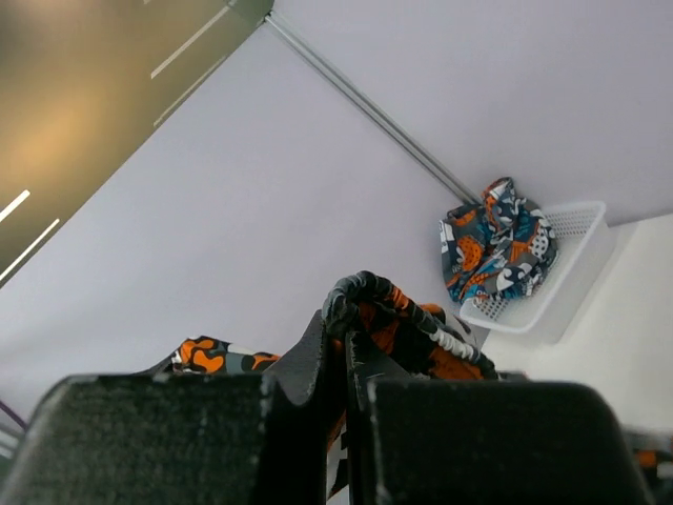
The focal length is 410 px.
[request] What's the camera's distance to pixel [305, 108]? [millimetres]
[reply] 996
[request] What's the camera's distance to pixel [42, 172]? [millimetres]
[reply] 872
[request] What's the camera's distance to pixel [649, 425]? [millimetres]
[reply] 603
[request] What's the camera's distance to pixel [192, 105]? [millimetres]
[reply] 912
[request] What's the camera's distance to pixel [338, 45]? [millimetres]
[reply] 947
